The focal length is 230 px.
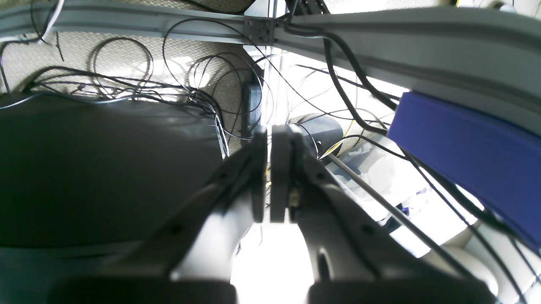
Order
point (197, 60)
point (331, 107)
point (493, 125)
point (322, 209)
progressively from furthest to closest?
point (331, 107) → point (197, 60) → point (493, 125) → point (322, 209)

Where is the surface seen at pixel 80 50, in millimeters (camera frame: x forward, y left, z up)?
(543, 466, 249)

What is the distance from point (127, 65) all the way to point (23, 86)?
23.9 cm

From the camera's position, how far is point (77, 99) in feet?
1.616

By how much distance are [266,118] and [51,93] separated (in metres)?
0.507

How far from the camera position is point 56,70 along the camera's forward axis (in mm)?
544

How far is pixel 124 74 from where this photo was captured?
0.591m

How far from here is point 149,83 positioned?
24.12 inches

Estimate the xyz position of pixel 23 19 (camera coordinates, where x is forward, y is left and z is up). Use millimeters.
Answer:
(440, 499, 268)

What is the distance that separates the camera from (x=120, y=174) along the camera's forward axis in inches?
12.28

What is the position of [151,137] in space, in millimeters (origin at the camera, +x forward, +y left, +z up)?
(422, 227, 31)

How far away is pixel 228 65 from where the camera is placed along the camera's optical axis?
65.2 cm

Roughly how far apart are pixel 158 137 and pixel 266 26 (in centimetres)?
37.6

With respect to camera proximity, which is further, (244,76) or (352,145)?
(352,145)

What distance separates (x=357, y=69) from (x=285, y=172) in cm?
21.8

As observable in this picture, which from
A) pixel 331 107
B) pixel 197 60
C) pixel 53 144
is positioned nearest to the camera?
pixel 53 144

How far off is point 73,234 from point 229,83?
540 mm

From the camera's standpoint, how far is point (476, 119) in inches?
6.08

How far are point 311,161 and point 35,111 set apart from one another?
56.6cm

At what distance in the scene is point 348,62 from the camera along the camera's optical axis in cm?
29.1

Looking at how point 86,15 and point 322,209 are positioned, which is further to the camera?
point 86,15

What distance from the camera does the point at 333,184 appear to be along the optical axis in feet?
0.263
